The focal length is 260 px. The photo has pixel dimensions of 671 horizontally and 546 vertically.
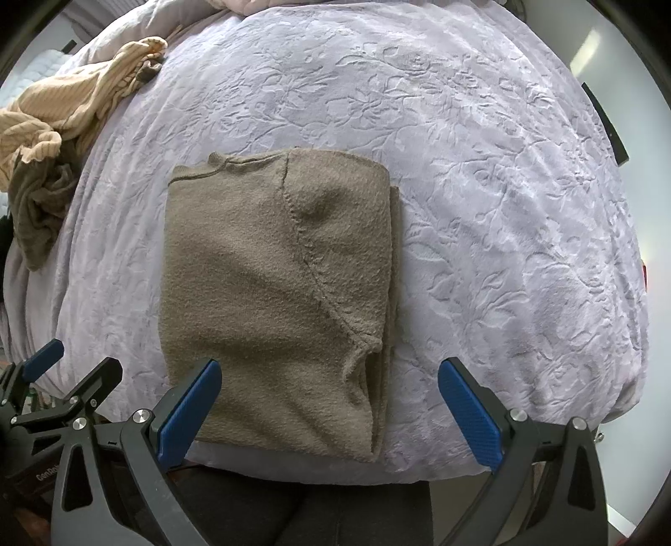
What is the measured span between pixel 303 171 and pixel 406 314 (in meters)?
0.15

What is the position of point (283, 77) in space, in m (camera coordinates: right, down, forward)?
(-0.064, -0.286, 0.263)

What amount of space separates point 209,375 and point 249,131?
11.05 inches

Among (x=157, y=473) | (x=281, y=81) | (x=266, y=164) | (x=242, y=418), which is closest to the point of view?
(x=157, y=473)

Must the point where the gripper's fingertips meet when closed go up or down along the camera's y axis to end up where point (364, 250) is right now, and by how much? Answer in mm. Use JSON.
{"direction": "up", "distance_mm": 62}

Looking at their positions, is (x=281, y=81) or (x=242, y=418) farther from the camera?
(x=281, y=81)

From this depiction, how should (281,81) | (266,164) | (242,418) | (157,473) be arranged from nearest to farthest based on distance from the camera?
(157,473), (242,418), (266,164), (281,81)

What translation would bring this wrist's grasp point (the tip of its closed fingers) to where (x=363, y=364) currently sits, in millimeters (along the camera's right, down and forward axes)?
(23, 20, 51)

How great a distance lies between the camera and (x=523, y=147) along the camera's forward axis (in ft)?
0.68

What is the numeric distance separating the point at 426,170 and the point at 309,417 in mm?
249

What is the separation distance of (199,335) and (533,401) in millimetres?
313

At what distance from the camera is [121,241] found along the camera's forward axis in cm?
28.3

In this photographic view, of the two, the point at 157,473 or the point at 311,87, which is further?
the point at 311,87

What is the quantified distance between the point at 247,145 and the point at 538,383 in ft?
1.32

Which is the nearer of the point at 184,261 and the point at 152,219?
the point at 184,261

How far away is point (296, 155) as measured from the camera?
0.702 ft

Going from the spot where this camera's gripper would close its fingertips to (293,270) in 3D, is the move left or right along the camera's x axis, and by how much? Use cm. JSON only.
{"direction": "left", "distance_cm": 2.9}

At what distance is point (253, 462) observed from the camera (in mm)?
218

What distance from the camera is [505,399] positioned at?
0.18 metres

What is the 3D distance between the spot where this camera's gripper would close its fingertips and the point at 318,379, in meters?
0.07

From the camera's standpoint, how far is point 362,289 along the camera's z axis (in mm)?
185

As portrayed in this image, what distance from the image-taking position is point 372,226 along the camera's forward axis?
0.613 feet

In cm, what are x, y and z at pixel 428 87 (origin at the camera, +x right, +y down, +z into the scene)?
(12.5, -25.0, 23.6)

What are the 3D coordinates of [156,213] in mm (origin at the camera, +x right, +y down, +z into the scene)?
(-227, -96, 273)

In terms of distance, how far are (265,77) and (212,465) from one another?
51.1 centimetres

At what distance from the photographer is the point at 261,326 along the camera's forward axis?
0.19 m

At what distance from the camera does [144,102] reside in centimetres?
31.9
